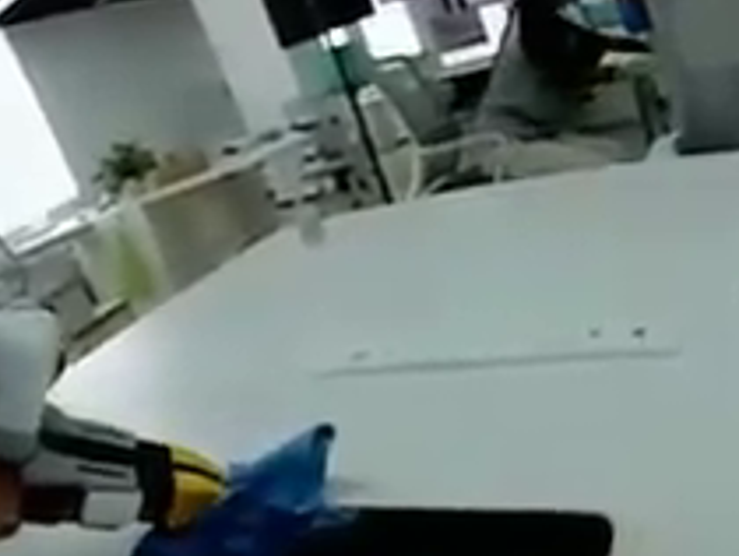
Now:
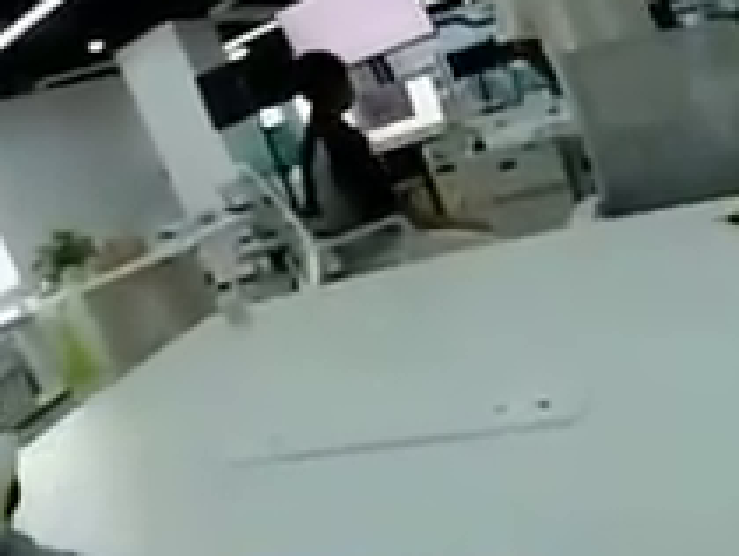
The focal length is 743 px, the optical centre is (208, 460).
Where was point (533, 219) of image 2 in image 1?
[607, 154]
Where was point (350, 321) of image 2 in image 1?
[429, 238]
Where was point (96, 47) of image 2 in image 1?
out of view
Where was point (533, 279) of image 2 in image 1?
[617, 209]
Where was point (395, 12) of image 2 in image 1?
out of view
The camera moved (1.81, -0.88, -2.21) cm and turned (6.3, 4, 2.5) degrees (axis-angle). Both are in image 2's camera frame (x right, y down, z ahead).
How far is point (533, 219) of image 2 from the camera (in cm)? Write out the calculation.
Match in image 1: (607, 154)
Lens distortion: too large to triangulate
Depth ≈ 237.9 cm
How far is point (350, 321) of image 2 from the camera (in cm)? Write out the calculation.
Match in image 1: (429, 238)
Lens distortion: too large to triangulate
Depth ≈ 91.0 cm
